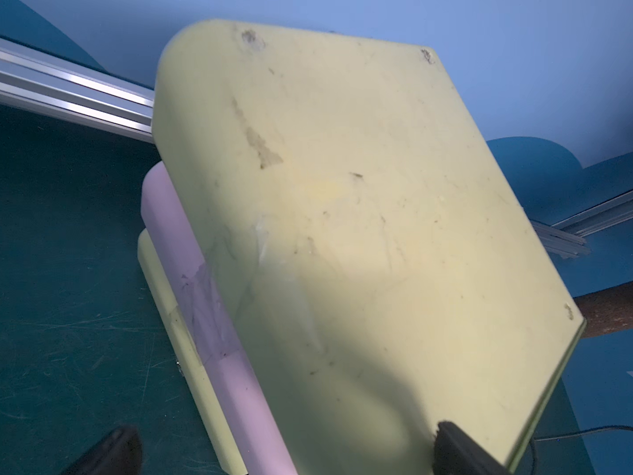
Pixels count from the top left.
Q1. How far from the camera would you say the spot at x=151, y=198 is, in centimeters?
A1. Approximately 16.4 centimeters.

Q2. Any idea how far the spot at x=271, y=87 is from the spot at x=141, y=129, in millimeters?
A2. Approximately 197 millimeters.

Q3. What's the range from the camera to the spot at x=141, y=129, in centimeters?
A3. Approximately 25.4 centimeters.

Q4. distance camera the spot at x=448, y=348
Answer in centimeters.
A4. Approximately 11.8 centimeters.

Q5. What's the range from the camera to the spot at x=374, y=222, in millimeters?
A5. Approximately 122 millimeters.

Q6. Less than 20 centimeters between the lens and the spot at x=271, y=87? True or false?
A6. True.

